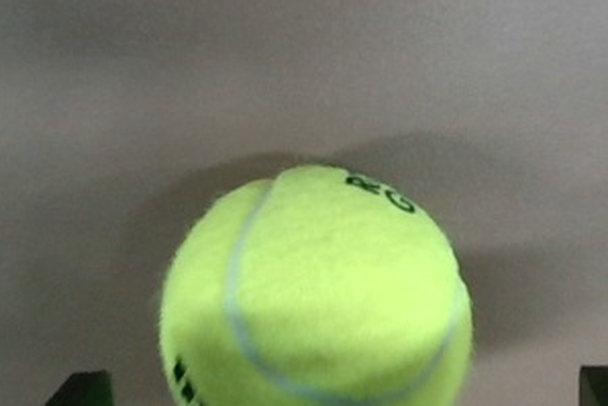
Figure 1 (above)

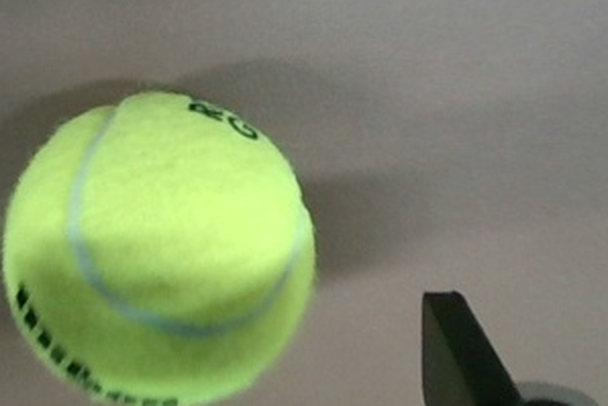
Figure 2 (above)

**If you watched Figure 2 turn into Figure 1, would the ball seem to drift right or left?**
right

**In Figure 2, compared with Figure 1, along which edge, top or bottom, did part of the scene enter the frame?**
bottom

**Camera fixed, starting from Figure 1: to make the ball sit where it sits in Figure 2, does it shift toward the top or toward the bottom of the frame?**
toward the top

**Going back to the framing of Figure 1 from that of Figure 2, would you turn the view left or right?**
left

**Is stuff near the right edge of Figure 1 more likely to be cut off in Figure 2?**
no

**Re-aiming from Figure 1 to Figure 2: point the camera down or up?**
down

